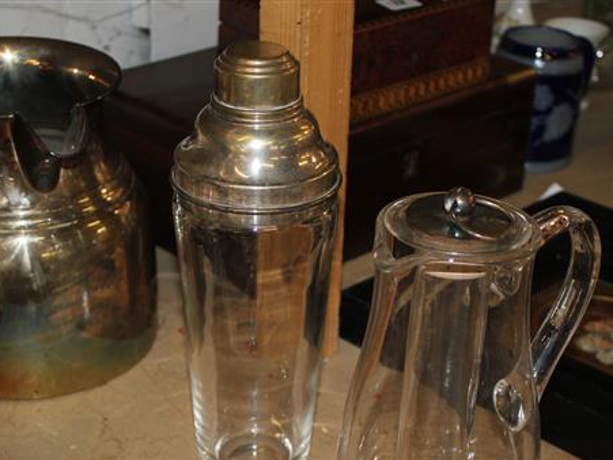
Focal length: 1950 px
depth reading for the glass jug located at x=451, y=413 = 97.9 centimetres
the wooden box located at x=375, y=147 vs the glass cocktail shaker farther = The wooden box
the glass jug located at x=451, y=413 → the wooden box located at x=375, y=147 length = 36.9 centimetres
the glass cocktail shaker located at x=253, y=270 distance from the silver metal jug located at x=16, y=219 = 13.9 centimetres
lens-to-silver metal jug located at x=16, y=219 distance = 110.4 centimetres
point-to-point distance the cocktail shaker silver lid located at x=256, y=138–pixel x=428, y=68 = 37.7 centimetres
